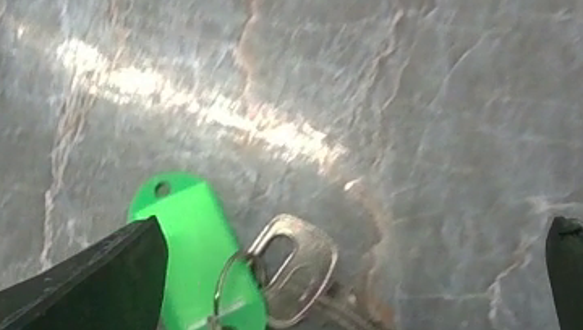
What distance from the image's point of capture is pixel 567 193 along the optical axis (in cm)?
17.5

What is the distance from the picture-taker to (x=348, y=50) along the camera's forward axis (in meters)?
0.178

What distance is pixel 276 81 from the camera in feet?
0.580

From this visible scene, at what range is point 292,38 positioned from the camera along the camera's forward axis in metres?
0.178

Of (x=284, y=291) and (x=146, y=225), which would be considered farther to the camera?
(x=284, y=291)

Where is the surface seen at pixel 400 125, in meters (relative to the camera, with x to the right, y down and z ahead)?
(0.028, -0.010, 0.176)

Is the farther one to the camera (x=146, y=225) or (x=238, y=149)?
(x=238, y=149)

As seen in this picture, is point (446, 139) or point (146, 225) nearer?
point (146, 225)

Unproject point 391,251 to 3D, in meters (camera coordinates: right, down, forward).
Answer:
(0.025, 0.022, 0.173)

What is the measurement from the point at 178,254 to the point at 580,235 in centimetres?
8.8

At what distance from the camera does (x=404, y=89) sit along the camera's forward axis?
177mm

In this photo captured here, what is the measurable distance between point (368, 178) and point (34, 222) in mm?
80

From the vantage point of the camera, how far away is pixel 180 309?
16.1 cm

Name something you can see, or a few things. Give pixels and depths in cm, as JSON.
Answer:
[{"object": "small silver metal key", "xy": [327, 295], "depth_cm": 17.2}, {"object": "bright green plastic key tag", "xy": [191, 258], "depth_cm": 16.4}]

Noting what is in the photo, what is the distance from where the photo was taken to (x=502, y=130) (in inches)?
6.95

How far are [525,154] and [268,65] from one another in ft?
0.229

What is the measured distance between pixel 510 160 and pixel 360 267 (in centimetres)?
4.8

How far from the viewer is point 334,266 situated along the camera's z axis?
17.3 centimetres
